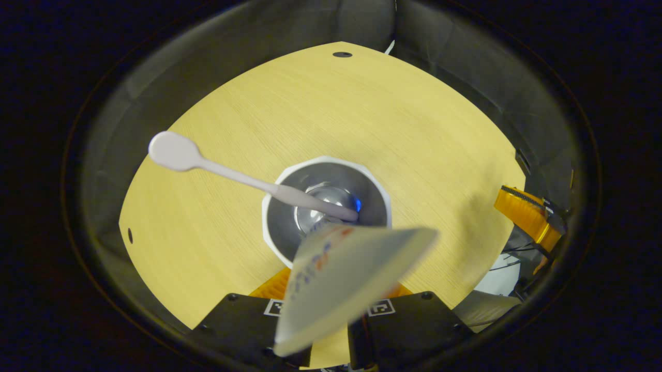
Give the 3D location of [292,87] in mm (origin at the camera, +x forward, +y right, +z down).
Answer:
(360, -102, -314)

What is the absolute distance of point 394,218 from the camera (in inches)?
10.23

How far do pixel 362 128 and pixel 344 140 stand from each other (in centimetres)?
5.3

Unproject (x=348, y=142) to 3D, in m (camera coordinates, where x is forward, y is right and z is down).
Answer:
(0.303, 0.034, -0.103)

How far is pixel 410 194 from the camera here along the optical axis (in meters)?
0.269

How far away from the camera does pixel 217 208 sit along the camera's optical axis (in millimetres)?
274

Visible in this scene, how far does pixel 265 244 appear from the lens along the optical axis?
0.837 feet

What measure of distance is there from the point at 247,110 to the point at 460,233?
0.586 metres

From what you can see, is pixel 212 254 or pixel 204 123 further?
pixel 204 123

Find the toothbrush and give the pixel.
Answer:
[227,173]

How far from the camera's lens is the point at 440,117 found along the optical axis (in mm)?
321

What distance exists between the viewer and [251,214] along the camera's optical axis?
0.886 feet

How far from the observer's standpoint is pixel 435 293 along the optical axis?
214 mm

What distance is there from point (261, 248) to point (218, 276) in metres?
0.138

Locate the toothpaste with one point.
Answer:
(346, 274)

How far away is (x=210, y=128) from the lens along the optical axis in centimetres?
33.6

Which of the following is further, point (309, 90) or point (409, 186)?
point (309, 90)

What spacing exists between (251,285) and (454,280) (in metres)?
0.405

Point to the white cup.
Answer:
[326, 165]
